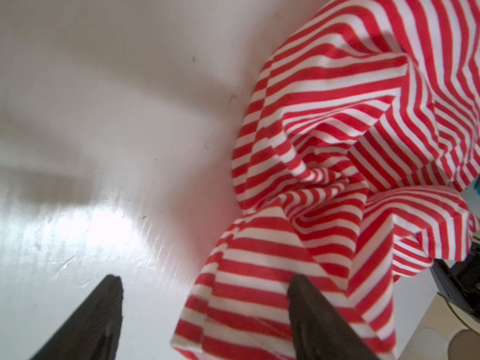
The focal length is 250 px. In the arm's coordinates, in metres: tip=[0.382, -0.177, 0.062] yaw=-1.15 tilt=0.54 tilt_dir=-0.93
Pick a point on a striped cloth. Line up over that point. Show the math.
Striped cloth: pixel (388, 92)
Spot straight below the gripper: (156, 216)
Error right in the image ≈ 0.104 m
Error up in the image ≈ 0.060 m
Image right, in the arm's axes = (cos(yaw), sin(yaw)) = (cos(-1.15), sin(-1.15)) = (0.408, -0.913)
Image up, in the arm's axes = (-sin(yaw), cos(yaw)) = (0.913, 0.408)
Move = error right · image right + error up · image up = 0.104 · (0.408, -0.913) + 0.060 · (0.913, 0.408) = (0.097, -0.070) m
New position = tip + move = (0.382, -0.177) + (0.097, -0.070) = (0.479, -0.247) m
Length of the move = √(0.097² + (-0.070)²) = 0.120 m
Lined up to begin with (within 0.02 m)? 0.120 ≥ 0.02, so no
